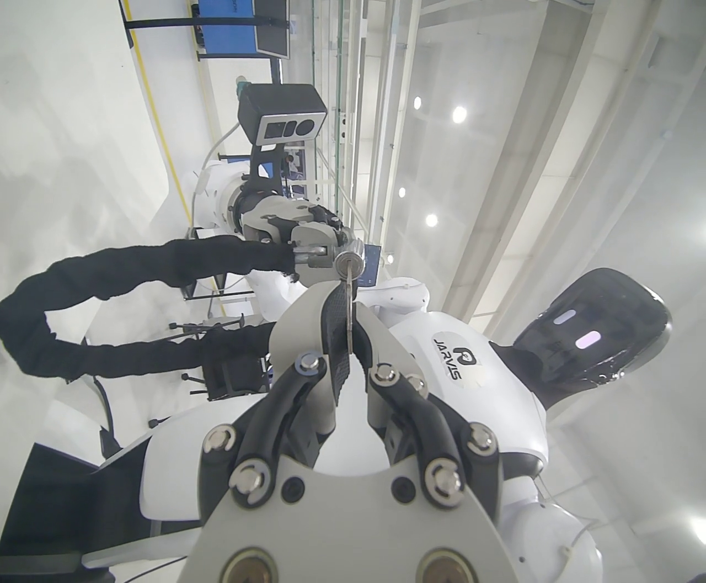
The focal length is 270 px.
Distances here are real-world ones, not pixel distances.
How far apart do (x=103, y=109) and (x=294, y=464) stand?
1.768 ft

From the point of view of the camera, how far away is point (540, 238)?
406.8 cm

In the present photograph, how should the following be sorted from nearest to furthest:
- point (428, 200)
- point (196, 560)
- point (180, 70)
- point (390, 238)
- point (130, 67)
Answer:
point (196, 560), point (130, 67), point (180, 70), point (428, 200), point (390, 238)

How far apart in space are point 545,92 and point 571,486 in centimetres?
529.6

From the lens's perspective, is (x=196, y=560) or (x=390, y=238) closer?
(x=196, y=560)

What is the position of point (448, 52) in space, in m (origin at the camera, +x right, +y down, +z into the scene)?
(1.339, -3.316, 3.301)

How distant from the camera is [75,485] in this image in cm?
51.1

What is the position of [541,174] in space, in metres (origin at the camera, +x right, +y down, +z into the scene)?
(2.530, -1.660, 3.304)

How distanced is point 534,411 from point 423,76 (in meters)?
4.809

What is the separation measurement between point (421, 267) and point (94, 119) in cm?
489.0

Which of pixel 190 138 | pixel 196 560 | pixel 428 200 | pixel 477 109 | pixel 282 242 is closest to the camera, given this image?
pixel 196 560

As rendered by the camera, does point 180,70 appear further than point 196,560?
Yes

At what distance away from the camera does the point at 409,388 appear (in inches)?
3.25

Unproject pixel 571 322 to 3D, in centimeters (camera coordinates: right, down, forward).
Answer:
(38.0, 3.5, 43.2)

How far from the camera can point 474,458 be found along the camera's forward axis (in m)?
0.067

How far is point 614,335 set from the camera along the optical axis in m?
0.385

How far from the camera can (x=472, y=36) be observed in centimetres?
303.6

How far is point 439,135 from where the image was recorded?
12.481ft

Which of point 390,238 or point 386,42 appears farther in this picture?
point 390,238

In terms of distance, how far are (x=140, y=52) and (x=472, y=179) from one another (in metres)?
3.908

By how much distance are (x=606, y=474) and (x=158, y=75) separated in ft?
21.518

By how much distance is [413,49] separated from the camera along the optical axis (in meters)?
3.269

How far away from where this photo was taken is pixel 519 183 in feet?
12.141
